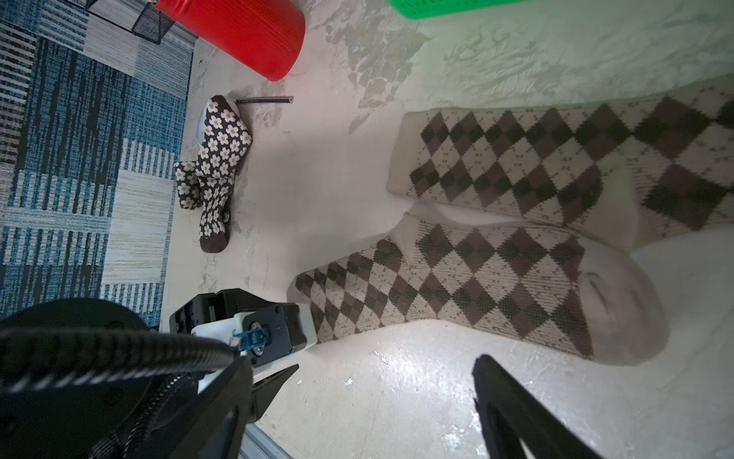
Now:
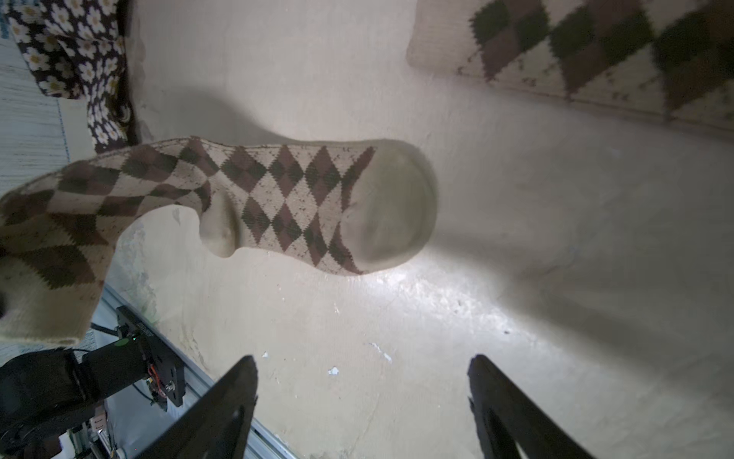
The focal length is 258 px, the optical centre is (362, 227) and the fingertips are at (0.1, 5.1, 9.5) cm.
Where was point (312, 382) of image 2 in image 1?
[334, 397]
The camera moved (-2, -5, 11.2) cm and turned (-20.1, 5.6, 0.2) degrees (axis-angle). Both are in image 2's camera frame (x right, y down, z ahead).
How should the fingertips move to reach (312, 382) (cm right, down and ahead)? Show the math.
Match in image 1: (334, 397)
Lens distortion: small
Corrected for the turn = (334, 397) rotated by (20.1, -5.6, -0.2) degrees = (314, 289)
Disparity in y = 289 - 382 = -93 px
Pixels from centre = 289 - 227 = 62 px
Depth = (focal length * move down - pixels from centre * move ahead) / disparity = (258 * (-5) - 62 * 11.2) / (-93) = (-1290 - 694.4) / (-93) = -1984.4 / (-93) = 21.3 cm
Right of the camera ~ -4.1 cm
Down from the camera ~ 11.9 cm
From the fingertips = (right, down, depth) - fingertips = (-4.1, 11.9, 21.3) - (0.1, 5.1, 9.5) = (-4.2, 6.8, 11.8) cm
Would the fingertips close on that exact spot? no
